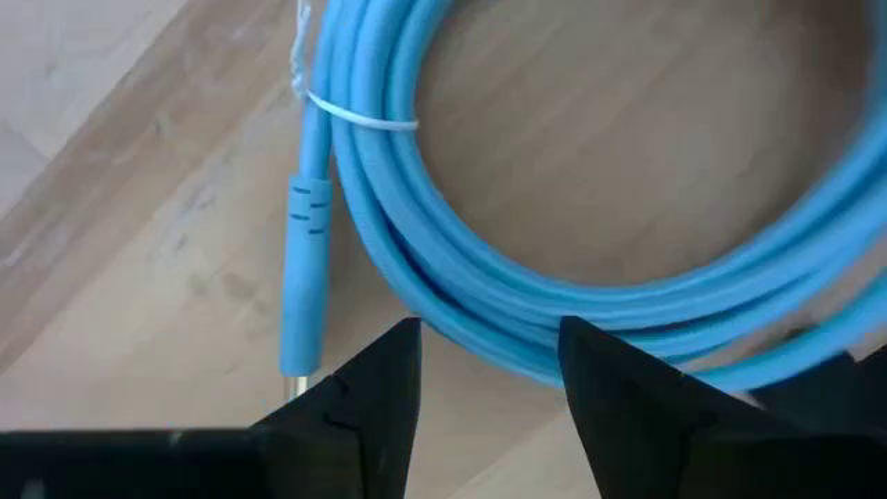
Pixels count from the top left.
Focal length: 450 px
Looking at the image, how far left or right of the fingertips is the coil seen at (582,264)? Say it as you would aloud.

Twenty-five millimetres to the right

the depth at the coil seen at (582,264)? Say it as you would aloud.

One hundred seventeen millimetres

To point directly at the coil seen at (582,264), which way does the arm need to shift in the wrist camera view, upward or downward?

Up

